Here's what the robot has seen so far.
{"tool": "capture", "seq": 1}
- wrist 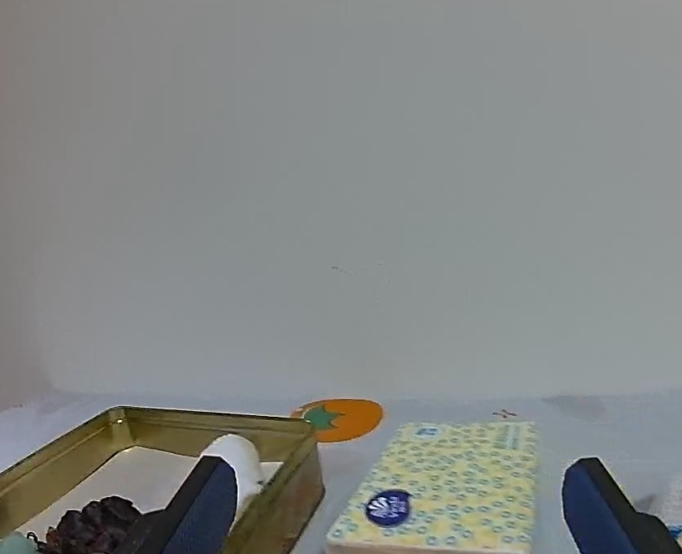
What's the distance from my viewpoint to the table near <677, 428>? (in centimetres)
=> About 33.2 centimeters.
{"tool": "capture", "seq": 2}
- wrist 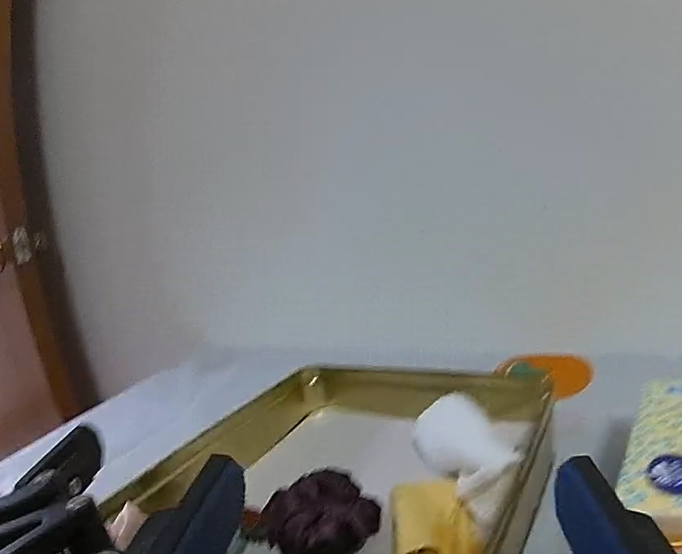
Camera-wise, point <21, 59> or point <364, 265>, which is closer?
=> Point <364, 265>.
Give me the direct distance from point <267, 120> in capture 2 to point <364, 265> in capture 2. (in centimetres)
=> About 20.0 centimeters.
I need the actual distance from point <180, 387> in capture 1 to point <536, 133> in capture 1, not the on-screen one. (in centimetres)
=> About 47.0 centimeters.
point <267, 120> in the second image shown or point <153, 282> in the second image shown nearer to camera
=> Point <267, 120> in the second image shown.
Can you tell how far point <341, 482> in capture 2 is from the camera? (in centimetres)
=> About 24.9 centimeters.
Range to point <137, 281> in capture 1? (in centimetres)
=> About 55.6 centimeters.
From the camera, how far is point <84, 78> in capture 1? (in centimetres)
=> About 54.0 centimeters.
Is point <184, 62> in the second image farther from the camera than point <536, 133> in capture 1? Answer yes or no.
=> Yes.
